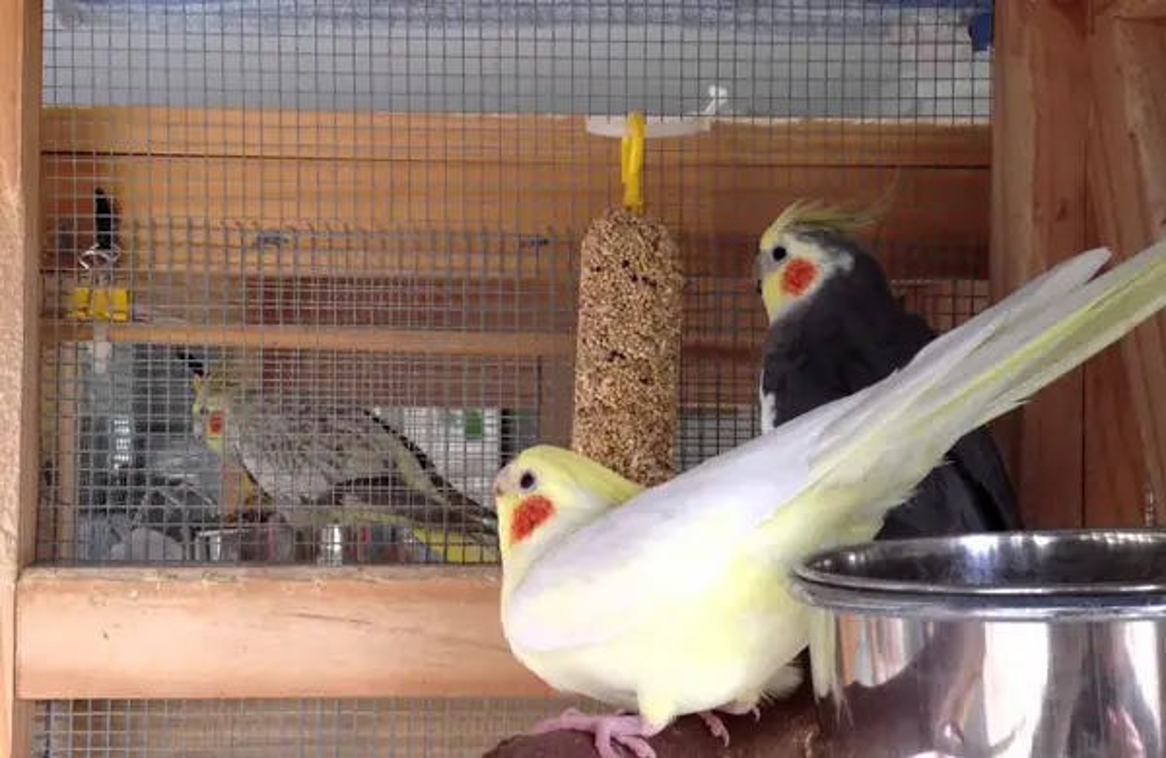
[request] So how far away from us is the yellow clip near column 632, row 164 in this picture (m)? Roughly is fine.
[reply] 0.77 meters or so.
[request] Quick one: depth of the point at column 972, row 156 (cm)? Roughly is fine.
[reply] The depth is 89 centimeters.
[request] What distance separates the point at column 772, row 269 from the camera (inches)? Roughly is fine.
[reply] I'd say 34 inches.
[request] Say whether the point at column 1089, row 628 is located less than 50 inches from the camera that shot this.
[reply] yes
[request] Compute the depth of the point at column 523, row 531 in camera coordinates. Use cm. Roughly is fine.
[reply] Roughly 72 centimeters.
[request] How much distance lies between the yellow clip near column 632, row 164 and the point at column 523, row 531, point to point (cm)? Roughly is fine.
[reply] Looks like 16 centimeters.
